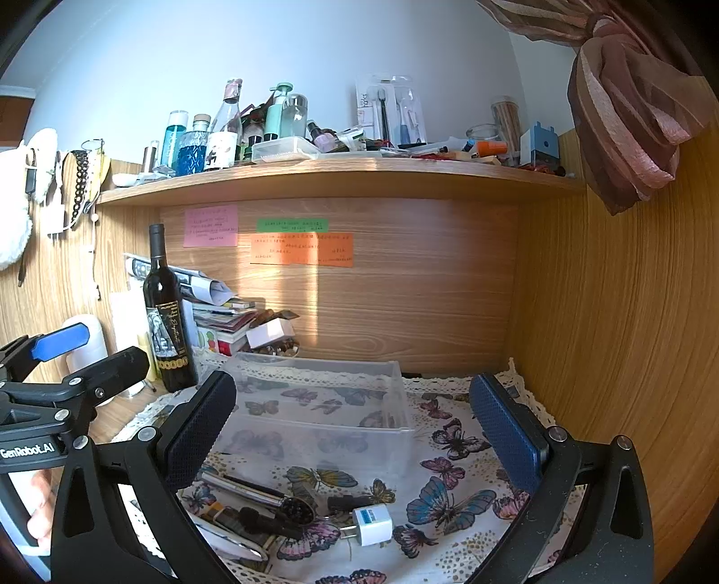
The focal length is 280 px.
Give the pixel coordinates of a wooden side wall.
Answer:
(629, 337)

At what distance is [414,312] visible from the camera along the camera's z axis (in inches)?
20.05

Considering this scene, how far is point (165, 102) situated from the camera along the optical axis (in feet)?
1.47

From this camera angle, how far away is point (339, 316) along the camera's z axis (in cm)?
52.8

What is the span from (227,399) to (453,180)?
31.1 cm

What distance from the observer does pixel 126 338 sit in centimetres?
40.5

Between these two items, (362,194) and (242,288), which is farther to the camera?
(242,288)

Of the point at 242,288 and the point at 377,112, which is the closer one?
the point at 377,112

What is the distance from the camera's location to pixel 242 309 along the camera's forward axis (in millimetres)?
474

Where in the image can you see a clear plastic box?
(314, 404)

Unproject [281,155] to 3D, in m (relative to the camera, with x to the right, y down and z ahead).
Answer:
(-0.075, -0.149, 0.256)

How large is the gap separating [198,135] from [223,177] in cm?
12.4

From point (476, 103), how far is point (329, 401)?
614 millimetres

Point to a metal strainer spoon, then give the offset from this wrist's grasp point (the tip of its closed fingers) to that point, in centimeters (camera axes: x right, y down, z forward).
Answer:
[260, 494], offset (-9.8, 16.9, 9.7)

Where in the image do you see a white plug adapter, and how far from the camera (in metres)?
[370,523], 0.173 metres

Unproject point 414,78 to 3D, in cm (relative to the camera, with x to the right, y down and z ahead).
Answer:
(12.1, -43.8, 41.7)

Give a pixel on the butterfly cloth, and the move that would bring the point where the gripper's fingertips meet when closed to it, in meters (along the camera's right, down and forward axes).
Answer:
[449,499], offset (0.100, 0.176, 0.095)

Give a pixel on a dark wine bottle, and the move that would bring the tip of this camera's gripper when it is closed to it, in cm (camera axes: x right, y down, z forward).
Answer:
[168,314], offset (-29.5, -1.1, 24.0)

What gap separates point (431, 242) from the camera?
0.48m

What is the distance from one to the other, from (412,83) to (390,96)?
6.4 centimetres

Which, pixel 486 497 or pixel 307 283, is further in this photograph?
pixel 307 283

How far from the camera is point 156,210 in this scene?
498mm

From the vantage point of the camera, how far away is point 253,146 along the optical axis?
255 millimetres
